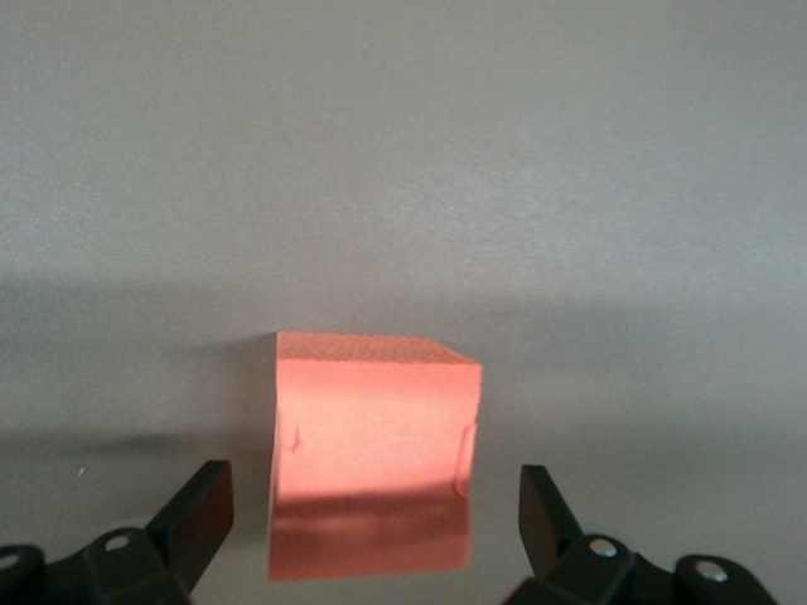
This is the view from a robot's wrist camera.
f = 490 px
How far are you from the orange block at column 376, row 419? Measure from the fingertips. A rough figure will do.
~5 cm.
